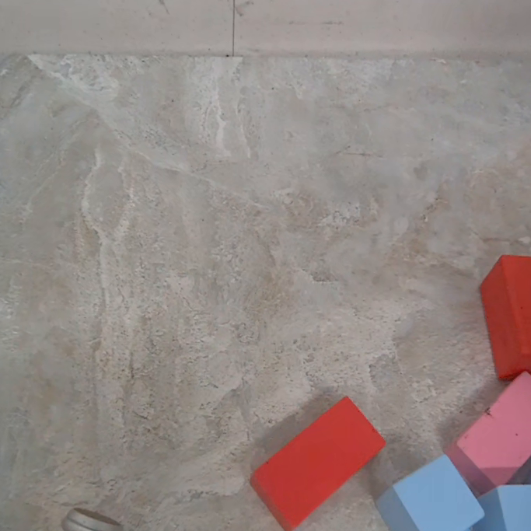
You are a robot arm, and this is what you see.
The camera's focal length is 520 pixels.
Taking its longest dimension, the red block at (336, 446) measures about 6 cm.
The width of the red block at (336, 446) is 3 cm.
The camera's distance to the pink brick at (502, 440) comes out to 25 cm.
